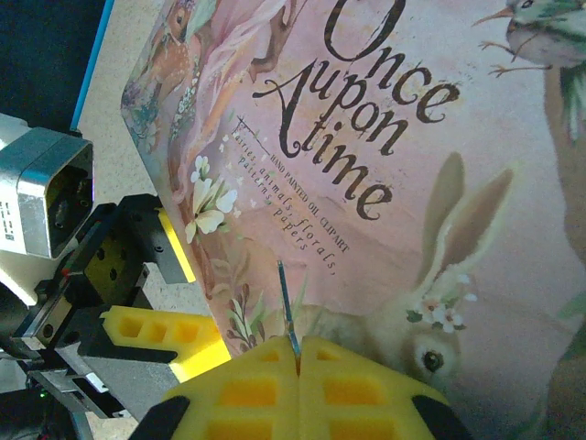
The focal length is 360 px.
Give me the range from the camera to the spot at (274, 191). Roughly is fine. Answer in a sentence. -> Relative to the camera, the spot at (274, 191) sits at a depth of 5 inches.
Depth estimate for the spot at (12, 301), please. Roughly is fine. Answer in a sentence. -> Relative to the camera, the spot at (12, 301) sits at a depth of 7 inches.
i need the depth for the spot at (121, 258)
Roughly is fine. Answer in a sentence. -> The depth of the spot at (121, 258) is 8 inches.
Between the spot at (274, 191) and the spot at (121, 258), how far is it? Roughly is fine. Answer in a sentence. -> The segment joining the spot at (121, 258) and the spot at (274, 191) has a length of 5 inches.
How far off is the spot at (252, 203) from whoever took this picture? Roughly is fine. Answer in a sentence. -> Looking through the camera, the spot at (252, 203) is about 5 inches away.
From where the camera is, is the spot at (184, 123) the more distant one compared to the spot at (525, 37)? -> Yes.
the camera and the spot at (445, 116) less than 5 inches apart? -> Yes.
